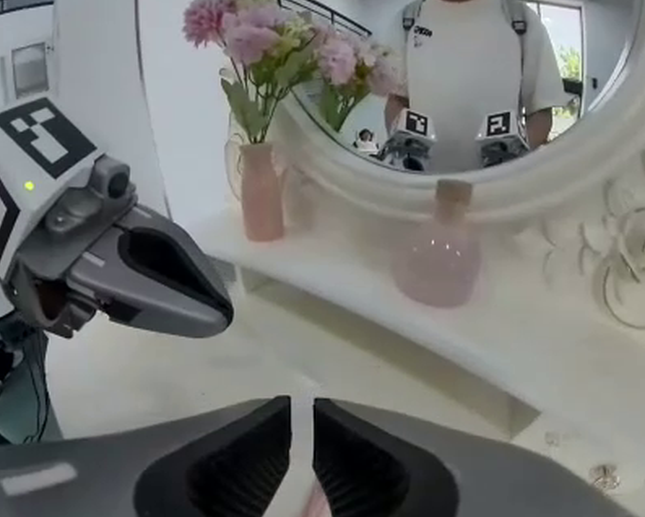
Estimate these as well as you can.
the spot at (441,299) depth estimate: 20.7 cm
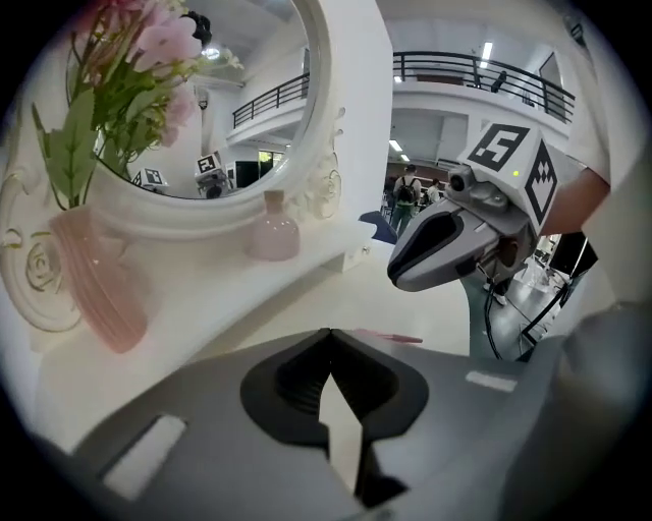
the spot at (262,198) depth estimate: 23.1 cm
